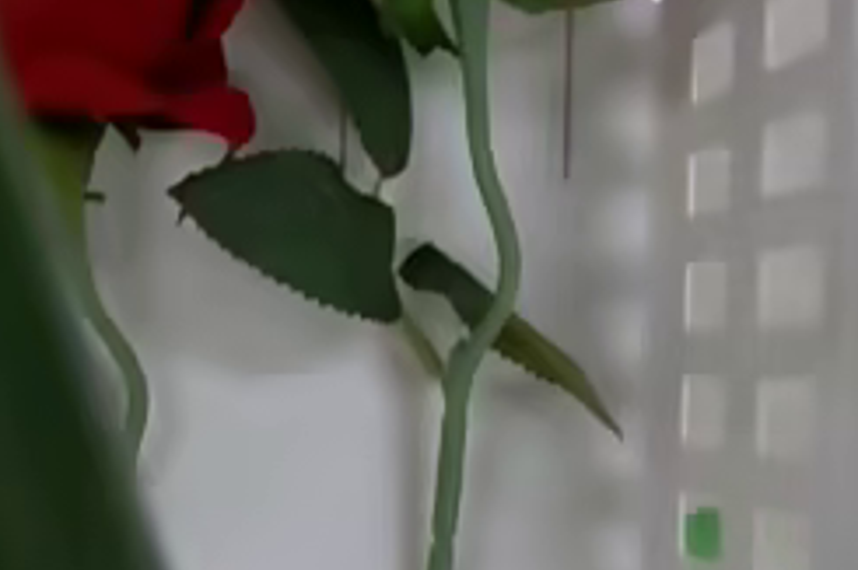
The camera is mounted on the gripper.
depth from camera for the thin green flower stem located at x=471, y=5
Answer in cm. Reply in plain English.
The thin green flower stem located at x=471, y=5 has a depth from the camera of 27 centimetres.
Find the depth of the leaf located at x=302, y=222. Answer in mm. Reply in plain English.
Measured from the camera, the leaf located at x=302, y=222 is 274 millimetres away.
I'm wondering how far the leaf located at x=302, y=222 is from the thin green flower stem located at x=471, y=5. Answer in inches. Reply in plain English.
The actual distance between the thin green flower stem located at x=471, y=5 and the leaf located at x=302, y=222 is close to 2 inches.
